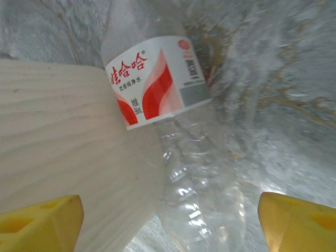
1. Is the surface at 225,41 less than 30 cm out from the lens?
yes
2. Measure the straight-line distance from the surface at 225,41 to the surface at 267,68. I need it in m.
0.037 m
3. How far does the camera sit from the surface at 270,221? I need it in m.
0.084 m
